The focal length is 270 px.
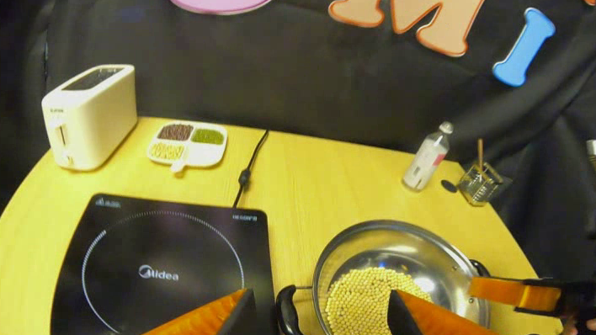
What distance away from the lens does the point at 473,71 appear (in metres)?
0.532

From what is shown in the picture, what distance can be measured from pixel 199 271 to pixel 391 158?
23.10 inches

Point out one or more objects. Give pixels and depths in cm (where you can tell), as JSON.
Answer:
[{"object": "black induction cooktop", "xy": [164, 279], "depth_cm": 24.8}, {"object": "white toaster", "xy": [90, 114]}, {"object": "steel pot", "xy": [391, 253], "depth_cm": 36.3}, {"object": "divided dish", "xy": [188, 142], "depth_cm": 53.6}]

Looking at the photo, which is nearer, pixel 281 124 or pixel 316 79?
pixel 316 79

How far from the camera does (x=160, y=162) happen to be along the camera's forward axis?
1.602 ft

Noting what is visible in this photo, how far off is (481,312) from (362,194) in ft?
1.144

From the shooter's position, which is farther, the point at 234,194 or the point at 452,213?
the point at 452,213

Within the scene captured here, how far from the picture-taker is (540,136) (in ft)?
2.109

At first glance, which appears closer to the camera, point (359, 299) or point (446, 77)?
point (359, 299)

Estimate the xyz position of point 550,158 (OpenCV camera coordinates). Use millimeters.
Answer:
(826, -50, 597)

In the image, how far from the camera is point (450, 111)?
62.2 cm

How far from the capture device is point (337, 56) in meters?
0.530

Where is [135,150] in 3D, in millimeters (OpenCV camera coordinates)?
(-350, -46, 504)

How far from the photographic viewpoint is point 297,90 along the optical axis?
58.9 centimetres

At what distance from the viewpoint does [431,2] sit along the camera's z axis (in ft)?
1.354

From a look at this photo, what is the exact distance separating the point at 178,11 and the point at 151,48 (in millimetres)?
115

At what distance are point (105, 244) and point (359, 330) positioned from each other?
0.336 metres

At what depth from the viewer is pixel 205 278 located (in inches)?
10.37
